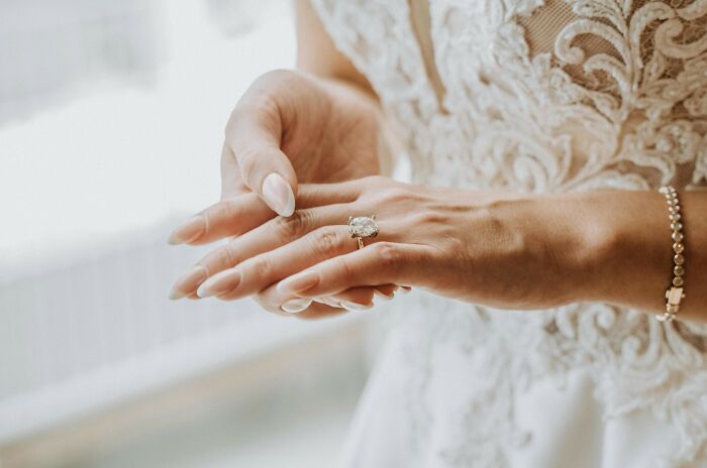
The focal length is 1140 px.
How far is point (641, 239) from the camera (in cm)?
49.8
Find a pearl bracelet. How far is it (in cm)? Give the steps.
Position in the image: (677, 257)
Endpoints: (674, 188), (674, 319)
Size in pixels = 319 − 188 = 131 px
True size ≈ 5.8 cm
Depth = focal length × true size / size in pixels = 1140 × 5.8 / 131 = 50.5 cm
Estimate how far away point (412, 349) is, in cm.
64.4
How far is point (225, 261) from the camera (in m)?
0.475
